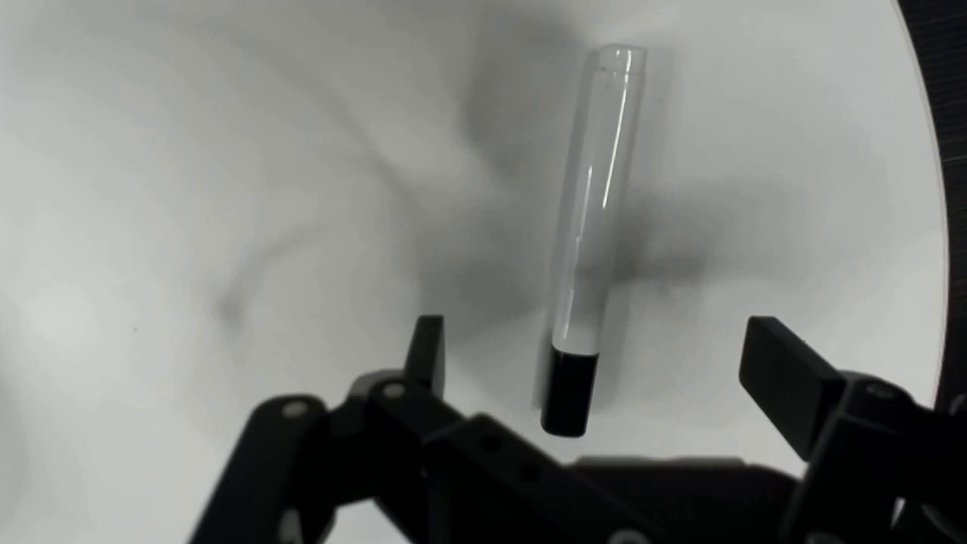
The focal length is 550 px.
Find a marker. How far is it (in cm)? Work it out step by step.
Position in the image: (591, 242)
Edge pixels: (555, 434), (618, 44)
Size in pixels = sqrt((618 - 555)^2 + (434 - 44)^2) = 395 px
True size: about 14.7 cm
Distance = focal length * true size / size in pixels = 550 * 14.7 / 395 = 20.5 cm
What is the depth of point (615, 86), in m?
0.191
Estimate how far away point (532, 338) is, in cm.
22.5
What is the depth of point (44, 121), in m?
0.204
